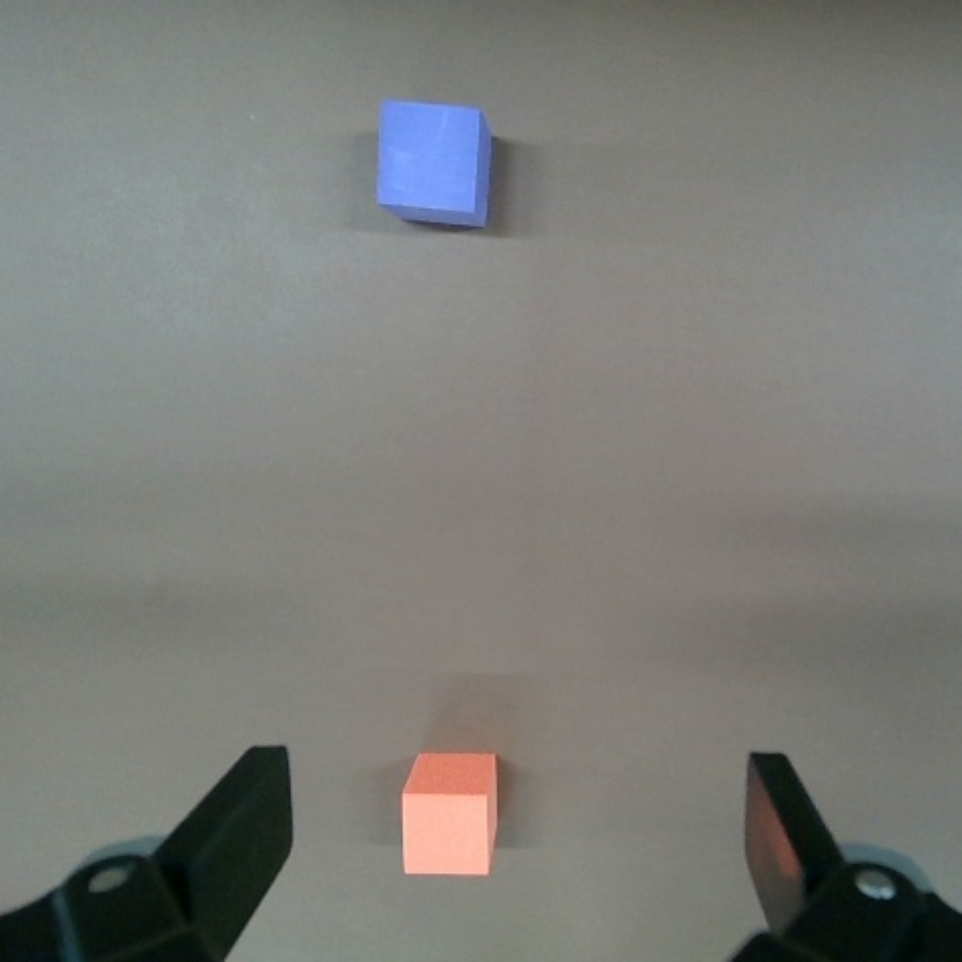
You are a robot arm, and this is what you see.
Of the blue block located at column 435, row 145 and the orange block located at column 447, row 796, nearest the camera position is the blue block.
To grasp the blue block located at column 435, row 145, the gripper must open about 66 millimetres.
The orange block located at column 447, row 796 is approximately 65 millimetres in width.
